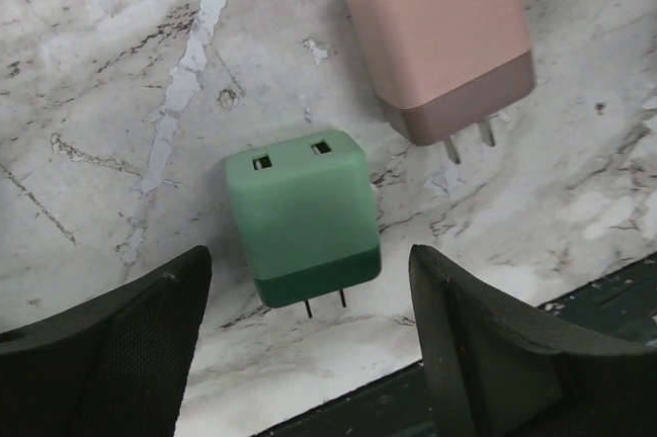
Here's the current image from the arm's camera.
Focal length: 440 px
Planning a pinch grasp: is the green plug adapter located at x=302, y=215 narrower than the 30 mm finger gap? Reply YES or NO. NO
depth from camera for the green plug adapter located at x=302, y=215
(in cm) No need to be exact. 12 cm
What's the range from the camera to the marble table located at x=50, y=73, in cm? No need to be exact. 12 cm
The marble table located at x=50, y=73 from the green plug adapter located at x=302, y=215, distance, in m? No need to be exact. 0.08 m
